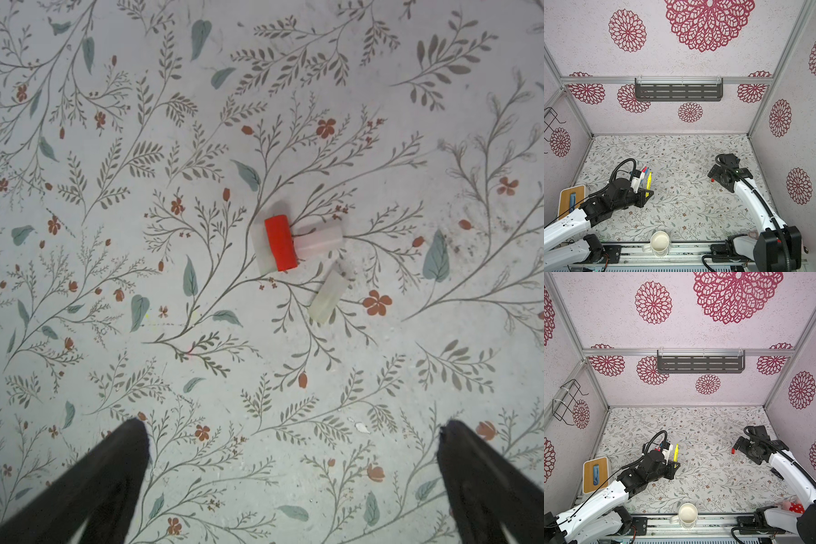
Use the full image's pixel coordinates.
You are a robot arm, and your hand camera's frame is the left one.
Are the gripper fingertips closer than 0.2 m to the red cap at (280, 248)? Yes.
